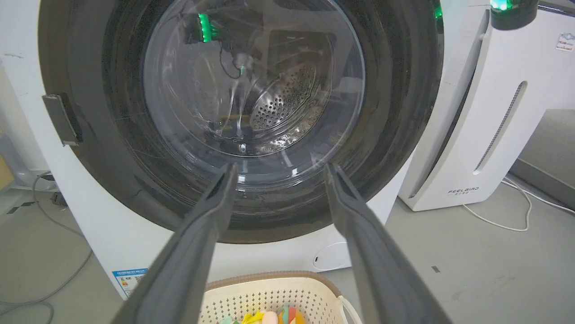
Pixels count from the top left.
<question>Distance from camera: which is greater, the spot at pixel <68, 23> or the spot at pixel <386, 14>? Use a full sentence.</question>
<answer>Depth comparison of the spot at pixel <68, 23> and the spot at pixel <386, 14>: the farther is the spot at pixel <386, 14>.</answer>
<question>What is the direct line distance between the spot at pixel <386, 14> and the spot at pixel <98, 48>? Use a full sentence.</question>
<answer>From the spot at pixel <386, 14> to the spot at pixel <98, 48> it is 33.8 cm.</answer>
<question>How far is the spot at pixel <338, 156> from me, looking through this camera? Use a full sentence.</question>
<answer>Relative to the camera, the spot at pixel <338, 156> sits at a depth of 37.7 cm.</answer>
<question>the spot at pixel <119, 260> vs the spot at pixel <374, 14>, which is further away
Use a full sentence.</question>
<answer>Depth comparison of the spot at pixel <119, 260> and the spot at pixel <374, 14>: the farther is the spot at pixel <119, 260>.</answer>
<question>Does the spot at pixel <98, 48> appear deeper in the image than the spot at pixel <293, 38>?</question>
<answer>no</answer>
